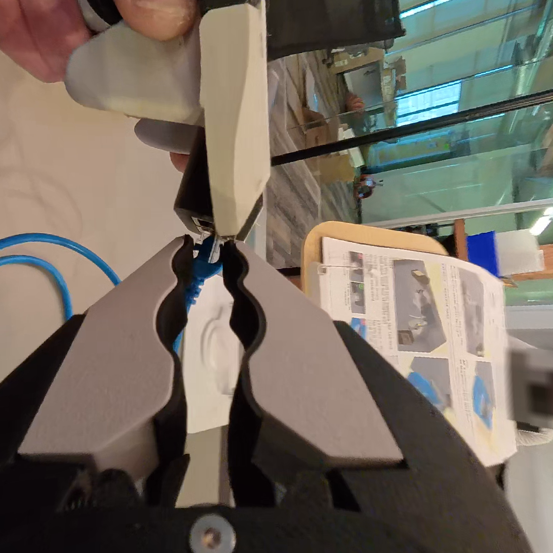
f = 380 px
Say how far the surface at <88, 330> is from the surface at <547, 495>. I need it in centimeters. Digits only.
500.8
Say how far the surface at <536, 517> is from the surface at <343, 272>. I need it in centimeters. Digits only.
466.1
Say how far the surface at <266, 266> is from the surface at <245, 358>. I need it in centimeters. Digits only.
3.9
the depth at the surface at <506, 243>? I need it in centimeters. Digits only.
170.7
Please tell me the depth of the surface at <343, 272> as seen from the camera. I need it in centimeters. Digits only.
51.2
